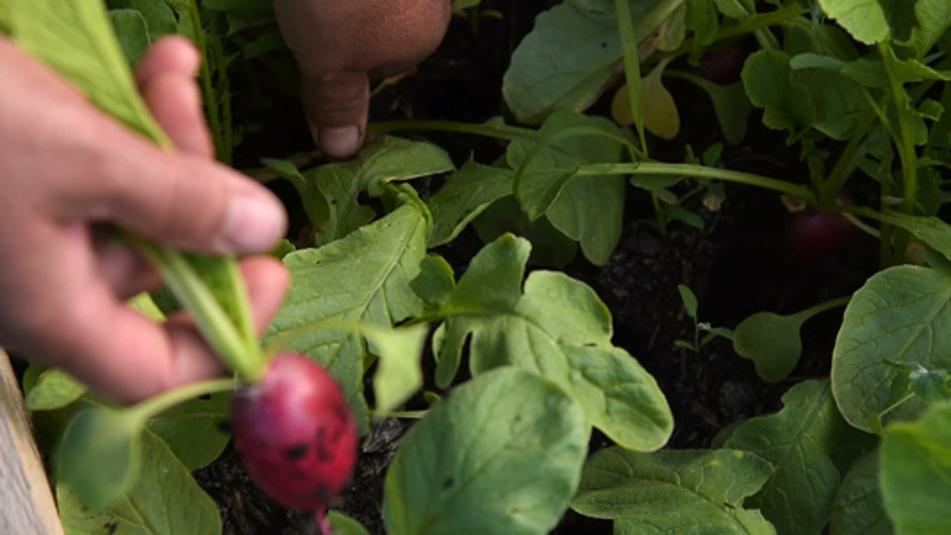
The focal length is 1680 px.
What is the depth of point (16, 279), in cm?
32.7
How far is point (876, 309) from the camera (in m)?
0.534
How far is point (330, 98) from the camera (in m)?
0.561
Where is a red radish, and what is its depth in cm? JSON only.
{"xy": [297, 434], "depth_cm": 33.8}
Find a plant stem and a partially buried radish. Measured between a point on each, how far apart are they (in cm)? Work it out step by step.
Plant stem: at (457, 127), depth ≈ 60.7 cm
Partially buried radish: at (816, 232), depth ≈ 61.1 cm
Difference across the image ≈ 13.6 cm
Depth difference = 61.1 - 60.7 = 0.4 cm
Distance = sqrt(difference across the image^2 + depth difference^2) = sqrt(13.6^2 + 0.4^2) = 13.6 cm
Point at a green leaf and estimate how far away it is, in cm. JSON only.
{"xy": [550, 343], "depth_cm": 43.2}
